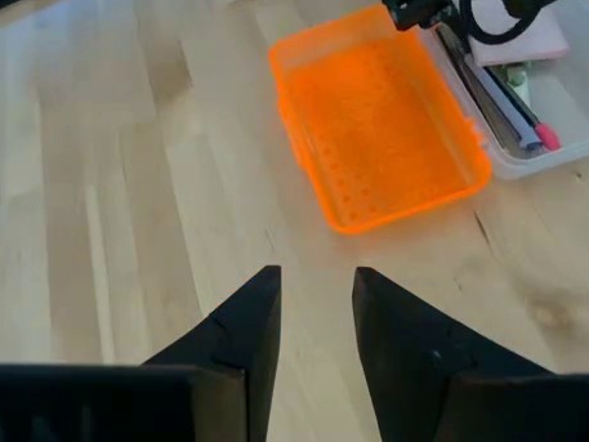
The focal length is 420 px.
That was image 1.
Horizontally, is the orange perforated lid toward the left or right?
right
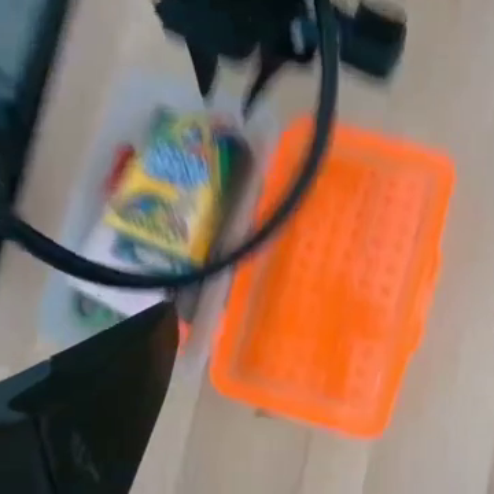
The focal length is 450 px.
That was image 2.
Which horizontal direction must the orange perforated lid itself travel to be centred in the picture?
left
